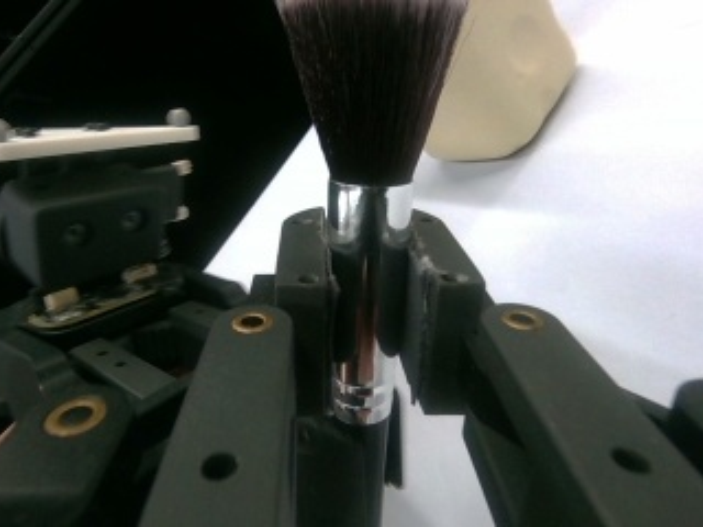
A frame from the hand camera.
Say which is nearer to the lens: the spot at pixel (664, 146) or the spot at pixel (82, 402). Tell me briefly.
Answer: Looks like the spot at pixel (82, 402).
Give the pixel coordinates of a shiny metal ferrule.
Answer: (361, 308)
